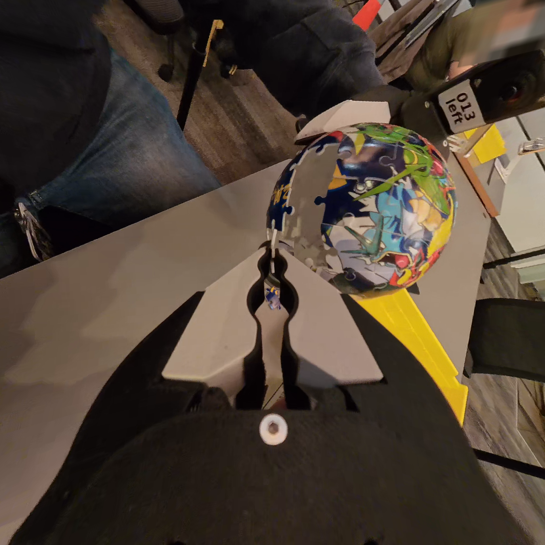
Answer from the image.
<question>Compare the depth of pixel x=250, y=107 and pixel x=368, y=62. Which is farther? Tell me briefly.</question>
<answer>Pixel x=250, y=107, I'd say.</answer>
<question>How far does the table @ x=118, y=295 lie from the point of view of this shot, in m? Tell me briefly.</question>
<answer>Around 0.262 m.</answer>
<question>Note to self: check how much farther pixel x=241, y=134 is from the camera than pixel x=20, y=35. In m, please. Answer in a sentence.</question>
<answer>It's 1.222 m farther away.</answer>
<question>Work out how far pixel x=250, y=107 is from the table @ x=118, y=295. In m, please. Tell me briefly.</question>
<answer>1.672 m or so.</answer>
<question>Calculate the distance from pixel x=368, y=62 to pixel x=9, y=408. In m, please. Answer in a sentence.</question>
<answer>It's about 0.492 m.</answer>
<question>Give the 3D distance separating pixel x=485, y=234 and pixel x=12, y=19. In m, please. Answer in a sentence.</question>
<answer>The distance is about 1.634 m.</answer>
<question>From the camera's point of view, is pixel x=9, y=408 more than 0.5 m away? (Y/N)</question>
<answer>N</answer>
<question>Which sits further from the lens, pixel x=12, y=19 or pixel x=485, y=234? Answer in a sentence.</question>
<answer>Pixel x=485, y=234 is further away.</answer>
